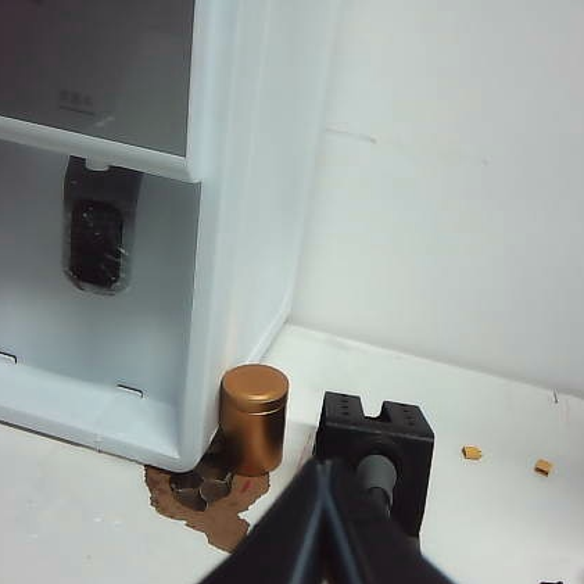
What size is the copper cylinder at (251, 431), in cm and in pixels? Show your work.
True size ~ 7.6 cm
Opposite edges: (249, 475), (255, 366)
Size in pixels = sqrt((255 - 249)**2 + (475 - 366)**2) = 109 px
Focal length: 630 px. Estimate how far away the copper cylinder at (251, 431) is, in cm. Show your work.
Distance = focal length * true size / size in pixels = 630 * 7.6 / 109 = 43.9 cm
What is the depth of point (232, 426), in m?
0.426
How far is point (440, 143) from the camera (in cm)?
54.4
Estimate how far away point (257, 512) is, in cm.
41.1
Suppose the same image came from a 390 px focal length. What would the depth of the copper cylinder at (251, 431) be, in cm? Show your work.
Distance = focal length * true size / size in pixels = 390 * 7.6 / 109 = 27.2 cm
